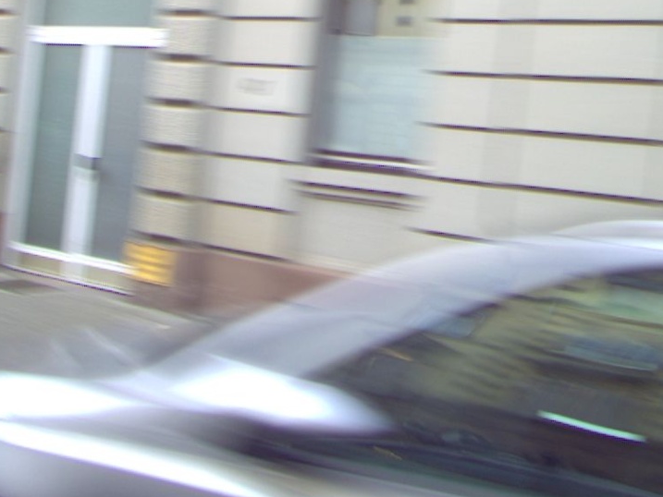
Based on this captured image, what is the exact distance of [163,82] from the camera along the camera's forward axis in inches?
304

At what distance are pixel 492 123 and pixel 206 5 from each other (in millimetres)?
2719

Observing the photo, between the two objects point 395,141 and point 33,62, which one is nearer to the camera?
point 395,141

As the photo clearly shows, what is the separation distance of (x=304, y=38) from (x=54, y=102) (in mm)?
3102

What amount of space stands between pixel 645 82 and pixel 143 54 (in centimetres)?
447

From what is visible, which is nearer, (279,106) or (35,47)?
(279,106)

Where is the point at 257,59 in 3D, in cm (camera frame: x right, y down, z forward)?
(-60, -149, 741)

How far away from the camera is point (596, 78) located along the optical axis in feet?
19.6

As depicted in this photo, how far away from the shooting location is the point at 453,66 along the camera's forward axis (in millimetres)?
6493

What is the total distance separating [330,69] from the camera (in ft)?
24.2

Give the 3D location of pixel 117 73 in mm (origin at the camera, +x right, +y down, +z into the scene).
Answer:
(-1972, -1567, 8391)

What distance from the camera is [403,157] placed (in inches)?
277

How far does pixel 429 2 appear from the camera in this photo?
7358 mm

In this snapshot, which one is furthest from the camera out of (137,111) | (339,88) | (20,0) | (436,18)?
(20,0)

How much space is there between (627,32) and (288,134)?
272cm

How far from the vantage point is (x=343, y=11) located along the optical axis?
25.5 ft

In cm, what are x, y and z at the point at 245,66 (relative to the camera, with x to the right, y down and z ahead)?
(-71, -145, 749)

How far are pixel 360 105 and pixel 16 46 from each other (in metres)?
3.76

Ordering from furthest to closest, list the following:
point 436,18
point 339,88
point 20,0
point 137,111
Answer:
point 20,0
point 137,111
point 339,88
point 436,18

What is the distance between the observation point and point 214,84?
25.1ft

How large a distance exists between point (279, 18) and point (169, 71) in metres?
1.09

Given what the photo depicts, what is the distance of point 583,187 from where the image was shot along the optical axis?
601 cm

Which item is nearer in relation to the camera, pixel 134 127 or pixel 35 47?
pixel 134 127
